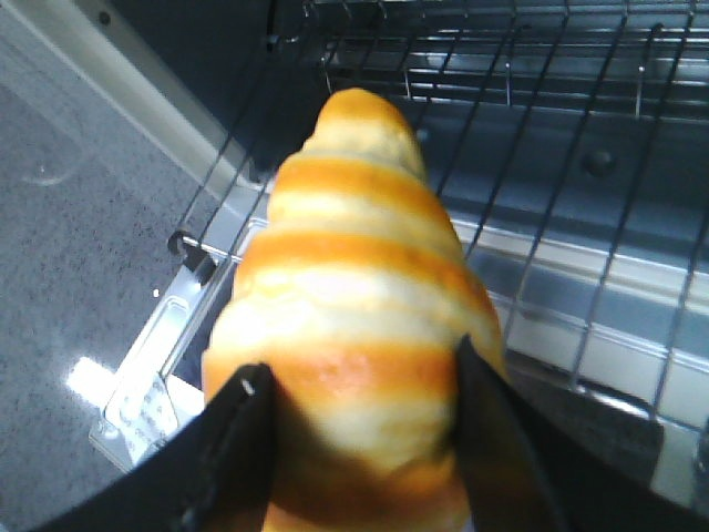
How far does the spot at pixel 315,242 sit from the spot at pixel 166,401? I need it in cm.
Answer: 21.4 centimetres.
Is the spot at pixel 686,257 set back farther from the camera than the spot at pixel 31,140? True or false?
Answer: False.
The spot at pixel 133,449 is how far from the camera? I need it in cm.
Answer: 27.9 centimetres.
